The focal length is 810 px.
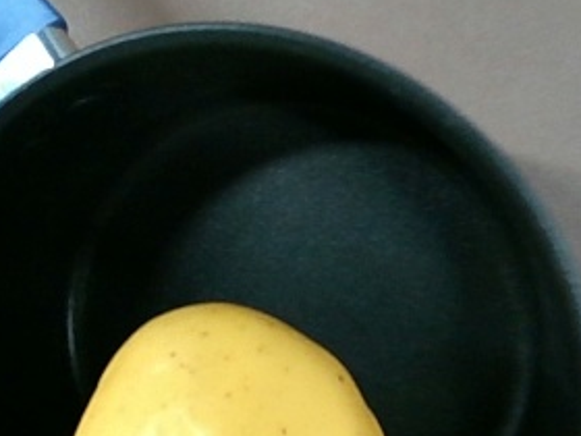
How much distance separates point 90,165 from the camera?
24.1 centimetres

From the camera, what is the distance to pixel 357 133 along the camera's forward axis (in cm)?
24.7

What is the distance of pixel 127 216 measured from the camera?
267 mm

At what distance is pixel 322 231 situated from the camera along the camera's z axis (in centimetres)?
25.4

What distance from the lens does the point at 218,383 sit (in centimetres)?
13.2

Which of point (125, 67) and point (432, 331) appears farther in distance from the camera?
point (432, 331)

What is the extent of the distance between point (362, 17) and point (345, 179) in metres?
0.05

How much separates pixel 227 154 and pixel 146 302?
57mm

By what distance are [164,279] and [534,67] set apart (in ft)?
0.44

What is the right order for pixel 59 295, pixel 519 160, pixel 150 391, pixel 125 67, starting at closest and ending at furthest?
pixel 150 391 < pixel 125 67 < pixel 519 160 < pixel 59 295

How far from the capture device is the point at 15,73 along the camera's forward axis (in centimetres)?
18.9

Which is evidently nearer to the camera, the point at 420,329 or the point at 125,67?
the point at 125,67

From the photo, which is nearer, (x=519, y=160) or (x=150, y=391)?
(x=150, y=391)

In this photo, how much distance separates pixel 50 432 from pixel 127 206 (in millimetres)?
77

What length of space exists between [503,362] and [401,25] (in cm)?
10.5

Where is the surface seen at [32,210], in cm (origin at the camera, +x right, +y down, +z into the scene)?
(-7.5, -0.2, 23.1)

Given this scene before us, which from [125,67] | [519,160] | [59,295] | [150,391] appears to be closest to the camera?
[150,391]

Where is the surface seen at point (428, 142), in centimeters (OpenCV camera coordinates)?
(4.0, -2.2, 23.6)

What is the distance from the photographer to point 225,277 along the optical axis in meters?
0.26

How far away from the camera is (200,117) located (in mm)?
254

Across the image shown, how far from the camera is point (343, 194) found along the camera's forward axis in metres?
0.25

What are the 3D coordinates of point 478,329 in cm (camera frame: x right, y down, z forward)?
(5.6, 3.4, 24.3)

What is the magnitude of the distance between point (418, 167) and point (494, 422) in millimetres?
81
